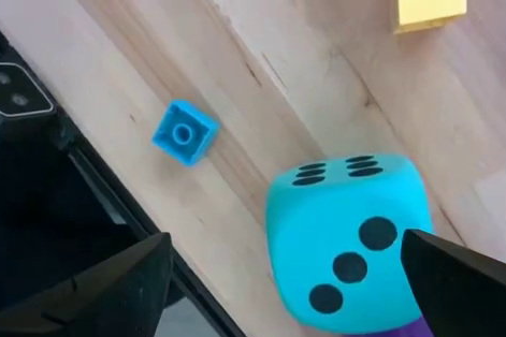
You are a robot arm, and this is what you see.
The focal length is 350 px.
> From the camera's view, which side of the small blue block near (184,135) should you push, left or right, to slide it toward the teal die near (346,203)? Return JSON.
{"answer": "left"}
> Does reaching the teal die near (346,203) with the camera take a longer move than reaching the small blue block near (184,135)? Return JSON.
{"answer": "no"}
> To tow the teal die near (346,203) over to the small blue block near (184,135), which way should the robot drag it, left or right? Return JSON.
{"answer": "left"}
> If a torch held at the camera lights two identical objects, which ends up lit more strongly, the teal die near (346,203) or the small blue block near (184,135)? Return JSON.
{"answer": "the teal die"}
